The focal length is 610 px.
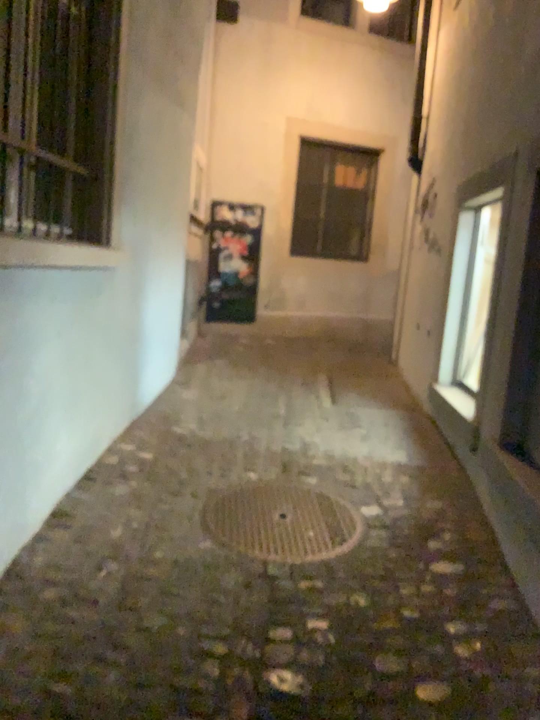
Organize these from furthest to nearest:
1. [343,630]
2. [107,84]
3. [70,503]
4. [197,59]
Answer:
1. [197,59]
2. [107,84]
3. [70,503]
4. [343,630]

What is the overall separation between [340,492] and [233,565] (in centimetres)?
84

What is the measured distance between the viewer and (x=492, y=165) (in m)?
3.09

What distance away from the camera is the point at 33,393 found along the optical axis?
2.28 m

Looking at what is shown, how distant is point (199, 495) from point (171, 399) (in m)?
1.37

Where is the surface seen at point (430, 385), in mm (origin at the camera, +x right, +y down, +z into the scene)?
(1147, 236, 4328)

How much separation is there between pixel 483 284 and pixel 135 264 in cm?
193

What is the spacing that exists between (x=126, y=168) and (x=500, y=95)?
1.91 meters

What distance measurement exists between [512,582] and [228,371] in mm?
3086

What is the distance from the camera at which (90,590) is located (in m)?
1.99

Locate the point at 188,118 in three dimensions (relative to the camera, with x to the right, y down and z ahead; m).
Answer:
(-0.57, -1.66, 4.32)

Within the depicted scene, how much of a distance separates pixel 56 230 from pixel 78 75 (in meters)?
0.84

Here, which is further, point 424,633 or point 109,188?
point 109,188

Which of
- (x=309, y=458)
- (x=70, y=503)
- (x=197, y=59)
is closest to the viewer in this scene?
(x=70, y=503)

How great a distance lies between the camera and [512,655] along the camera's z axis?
181 centimetres

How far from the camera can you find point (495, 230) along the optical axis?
2.96 m

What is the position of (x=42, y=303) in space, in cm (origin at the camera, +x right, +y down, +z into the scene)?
(-86, -18, 232)

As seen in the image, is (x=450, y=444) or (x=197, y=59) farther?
(x=197, y=59)

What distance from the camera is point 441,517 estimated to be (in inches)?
105

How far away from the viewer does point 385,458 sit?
337cm

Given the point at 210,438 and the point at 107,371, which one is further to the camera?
the point at 210,438

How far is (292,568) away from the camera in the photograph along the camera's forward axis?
2.25 meters

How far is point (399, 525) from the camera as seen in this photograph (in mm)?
2604
